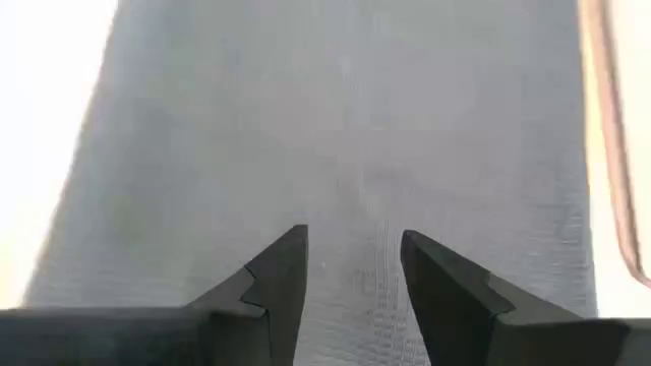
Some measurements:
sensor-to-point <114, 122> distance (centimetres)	13.8
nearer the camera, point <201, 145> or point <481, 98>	point <201, 145>
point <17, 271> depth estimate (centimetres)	12.1
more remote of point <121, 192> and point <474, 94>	point <474, 94>
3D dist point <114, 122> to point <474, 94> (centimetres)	17.7
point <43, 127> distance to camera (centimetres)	13.2
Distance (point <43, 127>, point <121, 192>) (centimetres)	4.1
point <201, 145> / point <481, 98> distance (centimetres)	14.7
